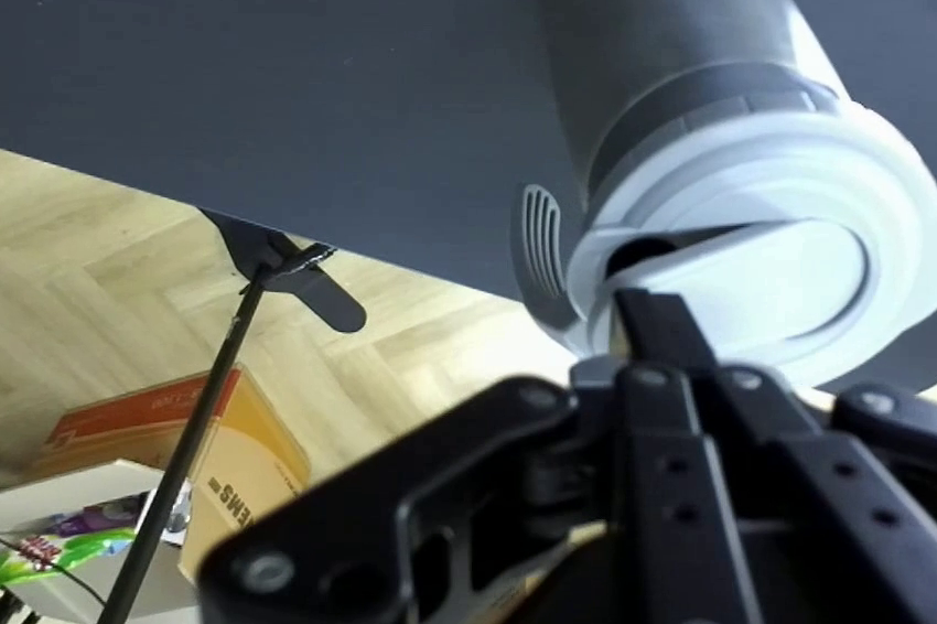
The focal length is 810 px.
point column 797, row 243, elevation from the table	9.4 inches
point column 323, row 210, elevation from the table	0.0 inches
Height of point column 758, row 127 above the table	9.2 inches
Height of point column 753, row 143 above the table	9.2 inches
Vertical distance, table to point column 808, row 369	9.5 inches
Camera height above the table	15.5 inches
